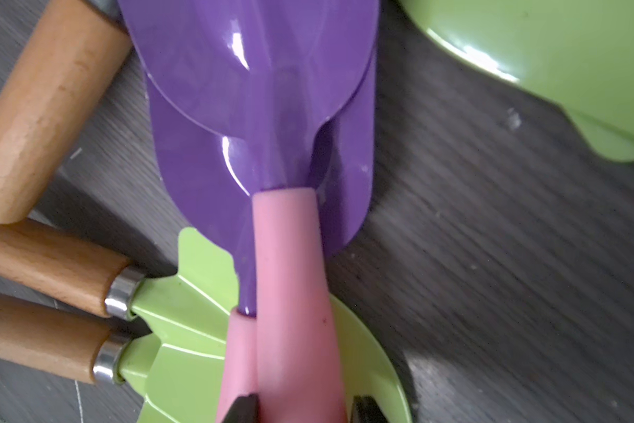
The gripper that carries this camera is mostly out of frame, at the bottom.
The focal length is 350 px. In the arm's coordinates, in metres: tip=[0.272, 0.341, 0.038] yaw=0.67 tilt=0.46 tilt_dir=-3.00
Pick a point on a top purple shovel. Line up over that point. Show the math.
Top purple shovel: at (251, 31)
Going straight down, the gripper lands at: (314, 412)
Offset right in the image: about -0.022 m
Offset up in the image: about 0.091 m
Image right, in the arm's axes = (cos(yaw), sin(yaw)) = (cos(0.67), sin(0.67)) = (0.784, 0.621)
Image up, in the arm's axes = (-sin(yaw), cos(yaw)) = (-0.621, 0.784)
Move = offset right * image right + offset up * image up = -0.022 * (0.784, 0.621) + 0.091 * (-0.621, 0.784) = (-0.074, 0.058) m
Goal = tip + move = (0.272, 0.341) + (-0.074, 0.058) = (0.198, 0.399) m
Length of the move = sqrt((-0.074)^2 + 0.058^2) = 0.094 m
Lined up to begin with (within 0.02 m)? 0.094 >= 0.02, so no
